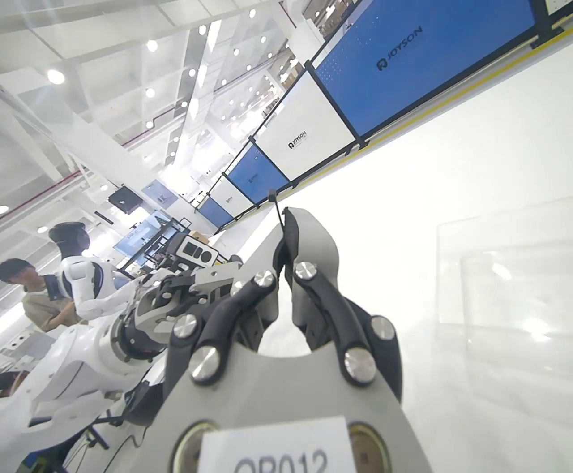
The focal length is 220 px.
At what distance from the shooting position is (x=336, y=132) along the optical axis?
98.05 inches

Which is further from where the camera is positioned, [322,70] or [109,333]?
[322,70]

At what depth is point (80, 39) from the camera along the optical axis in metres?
4.139

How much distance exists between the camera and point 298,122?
2.591 m

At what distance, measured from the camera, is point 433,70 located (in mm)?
1757

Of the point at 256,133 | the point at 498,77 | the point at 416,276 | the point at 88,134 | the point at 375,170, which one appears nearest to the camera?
the point at 416,276

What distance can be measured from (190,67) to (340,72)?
256.28 inches

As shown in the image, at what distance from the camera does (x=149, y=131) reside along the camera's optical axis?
624.5 centimetres

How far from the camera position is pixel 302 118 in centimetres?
252.8

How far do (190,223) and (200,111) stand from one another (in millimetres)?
4099

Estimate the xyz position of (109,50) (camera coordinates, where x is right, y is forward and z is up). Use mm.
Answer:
(-4081, 4438, 3900)

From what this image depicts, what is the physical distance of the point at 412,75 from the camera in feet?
6.012

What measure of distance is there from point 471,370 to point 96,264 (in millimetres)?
1938

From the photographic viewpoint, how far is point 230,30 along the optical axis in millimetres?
6208

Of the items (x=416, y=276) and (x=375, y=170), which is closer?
(x=416, y=276)

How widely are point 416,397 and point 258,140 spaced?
10.694 ft

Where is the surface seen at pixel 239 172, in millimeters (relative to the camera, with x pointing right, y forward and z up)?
(-916, 3682, 965)
